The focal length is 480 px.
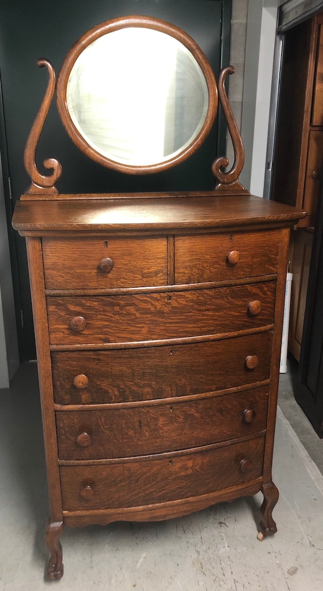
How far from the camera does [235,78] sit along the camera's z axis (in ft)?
7.93

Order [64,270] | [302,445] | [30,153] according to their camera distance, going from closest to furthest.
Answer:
[64,270]
[30,153]
[302,445]

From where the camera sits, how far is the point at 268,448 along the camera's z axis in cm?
175

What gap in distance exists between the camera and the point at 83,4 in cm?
231

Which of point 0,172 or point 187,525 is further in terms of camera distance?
point 0,172

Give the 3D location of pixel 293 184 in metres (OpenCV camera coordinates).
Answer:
(0.76, -0.64, 2.76)

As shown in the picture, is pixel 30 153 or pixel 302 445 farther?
pixel 302 445

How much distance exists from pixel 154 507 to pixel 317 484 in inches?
32.3

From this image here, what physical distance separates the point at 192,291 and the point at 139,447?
55 cm

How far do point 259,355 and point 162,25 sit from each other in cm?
127

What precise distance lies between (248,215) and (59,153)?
1.46m

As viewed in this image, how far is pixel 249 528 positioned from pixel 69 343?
1.06 m

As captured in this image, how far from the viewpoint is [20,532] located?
1.82 m

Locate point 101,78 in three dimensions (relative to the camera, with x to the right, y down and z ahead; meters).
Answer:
(-0.23, -0.82, 1.81)

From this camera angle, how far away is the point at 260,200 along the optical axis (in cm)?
179

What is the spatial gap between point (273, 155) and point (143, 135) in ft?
2.98

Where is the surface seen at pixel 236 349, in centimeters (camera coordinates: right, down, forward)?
(25, 18, 158)

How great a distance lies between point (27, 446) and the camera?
2287 mm

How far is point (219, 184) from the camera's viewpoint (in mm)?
1913

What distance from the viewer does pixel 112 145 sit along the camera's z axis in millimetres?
1877

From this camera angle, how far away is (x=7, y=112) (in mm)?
2477

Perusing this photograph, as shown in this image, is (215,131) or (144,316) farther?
(215,131)

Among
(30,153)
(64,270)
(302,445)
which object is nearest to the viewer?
(64,270)
